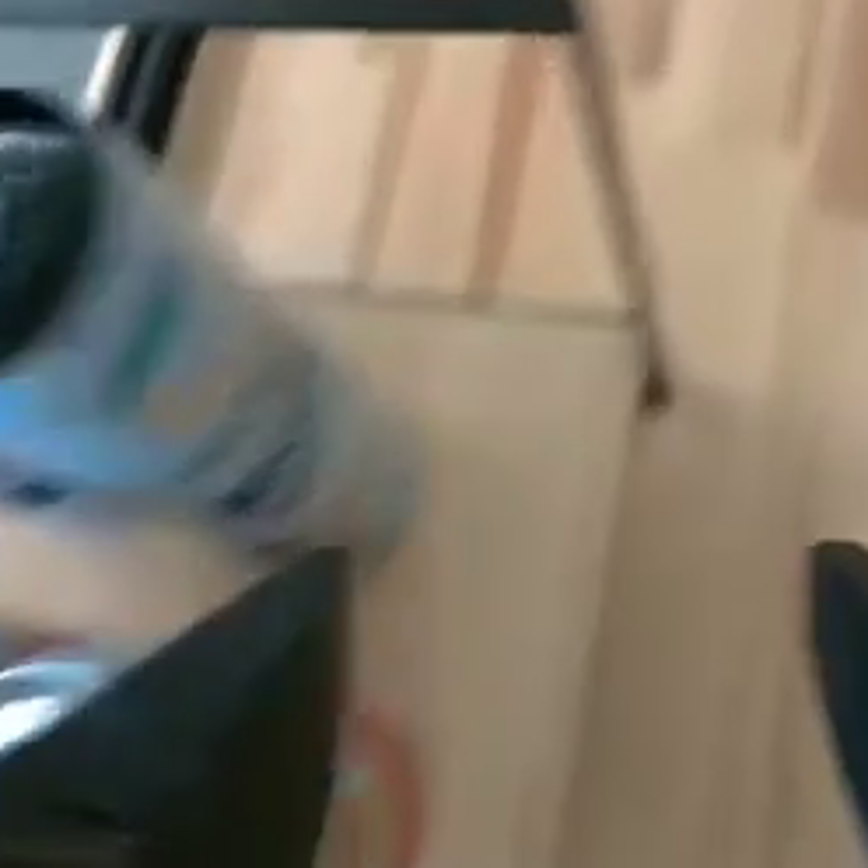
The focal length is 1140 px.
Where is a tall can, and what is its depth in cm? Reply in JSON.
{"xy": [40, 302], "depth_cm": 16.9}
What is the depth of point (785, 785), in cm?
30.8
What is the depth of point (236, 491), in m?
0.23
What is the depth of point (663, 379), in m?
0.35
